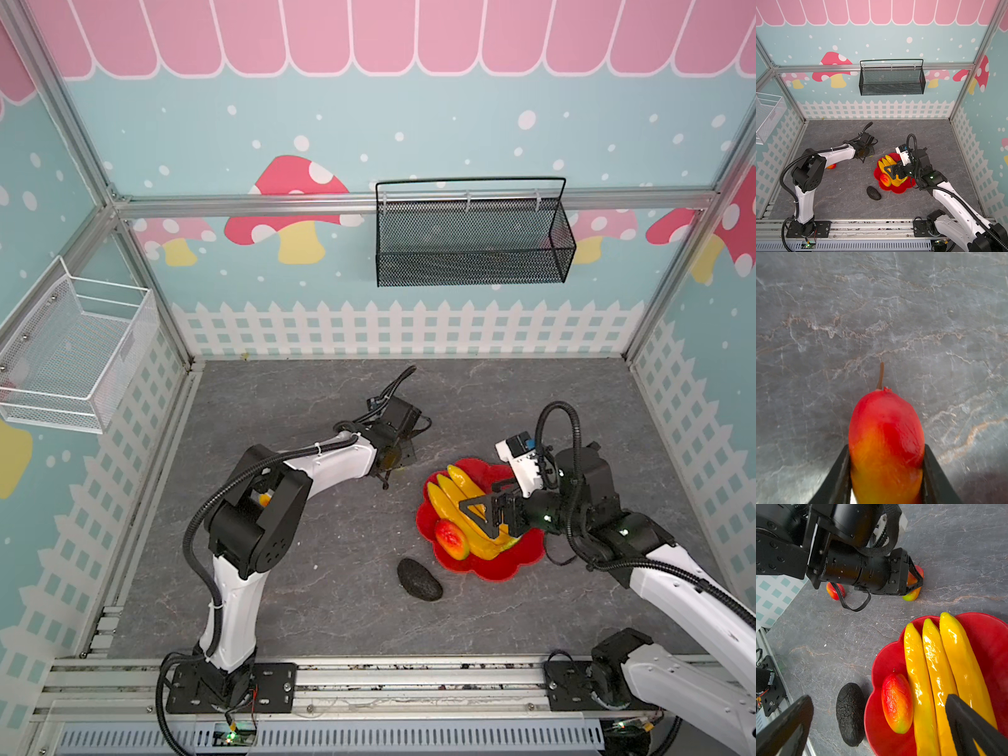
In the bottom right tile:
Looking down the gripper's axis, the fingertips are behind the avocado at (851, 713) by 4 in.
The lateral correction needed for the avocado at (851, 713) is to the left.
